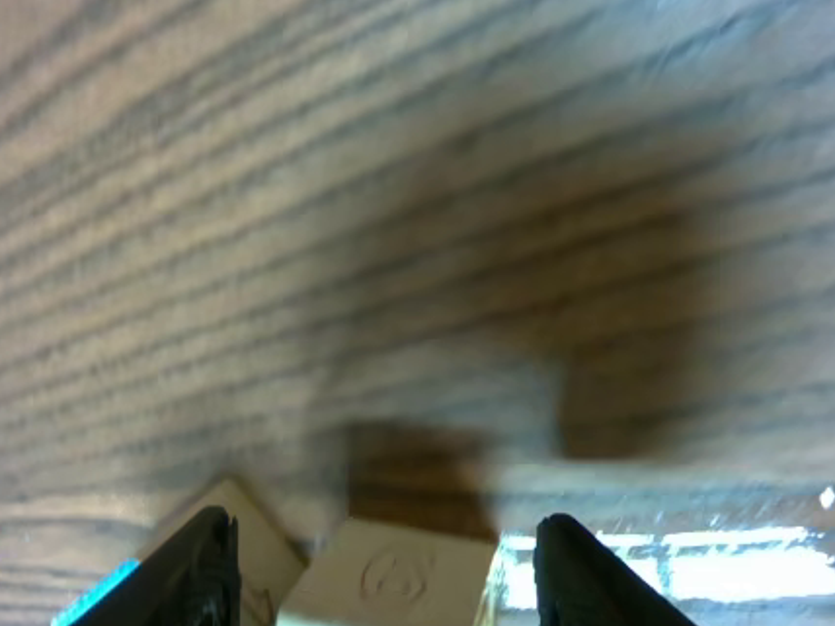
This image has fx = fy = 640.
Distance between end-effector fingertips and the white cube at pixel (393, 597)?
Answer: 1.5cm
